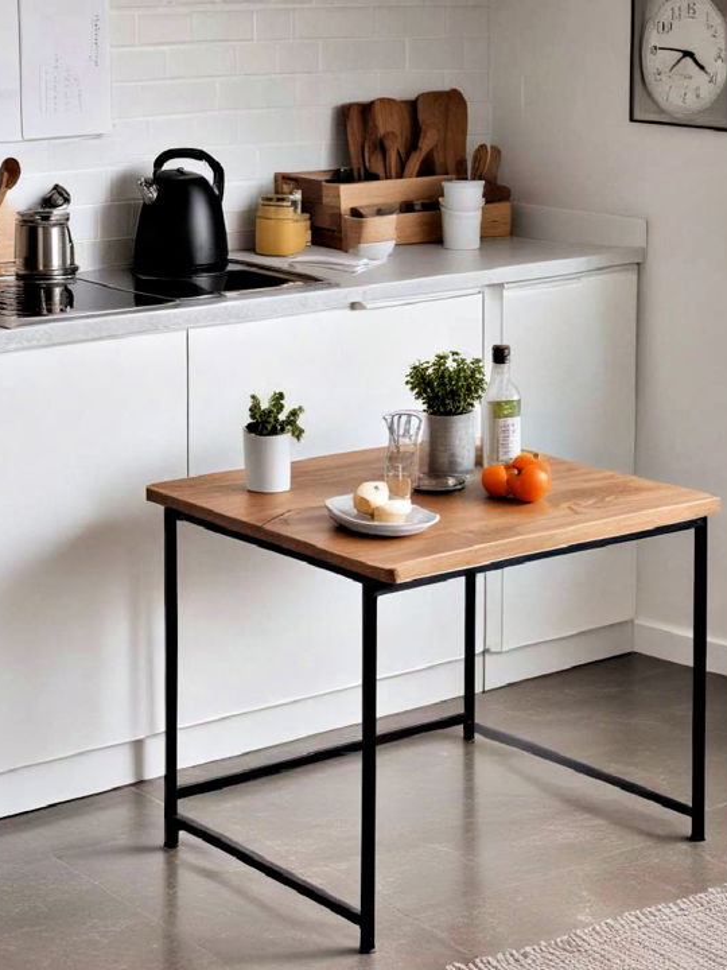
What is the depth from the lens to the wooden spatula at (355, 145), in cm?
496.1
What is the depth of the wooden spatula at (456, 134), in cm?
512.9
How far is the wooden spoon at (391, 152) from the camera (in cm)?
500.0
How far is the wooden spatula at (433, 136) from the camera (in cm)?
509.4
